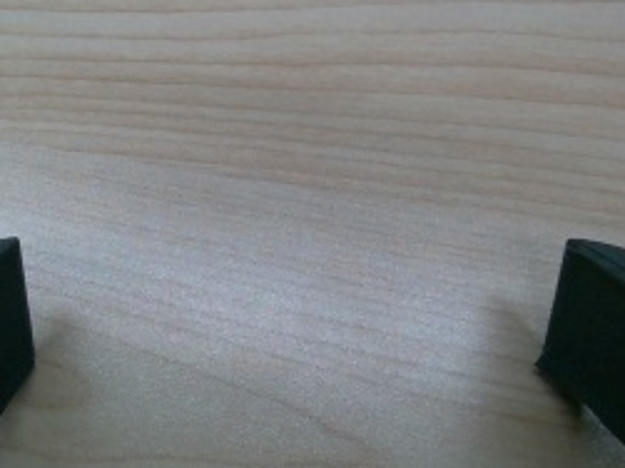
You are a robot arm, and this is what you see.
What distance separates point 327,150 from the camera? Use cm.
11.8

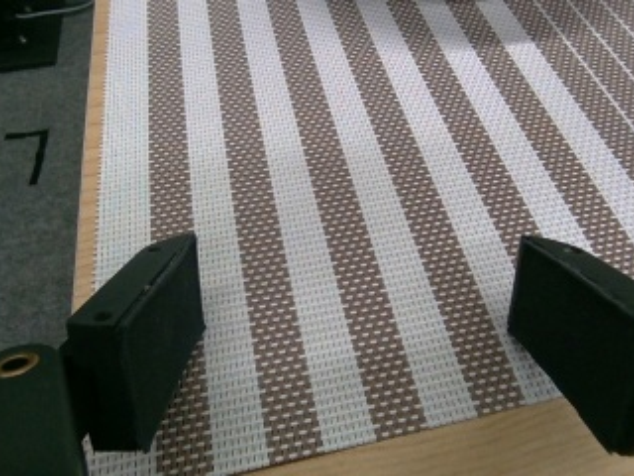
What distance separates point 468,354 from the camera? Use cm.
9.8

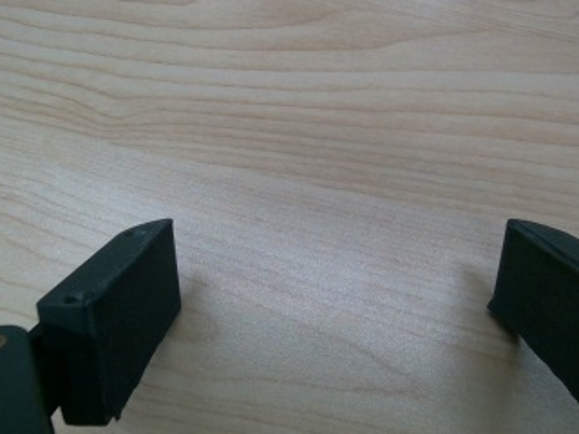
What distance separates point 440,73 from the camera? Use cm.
13.9

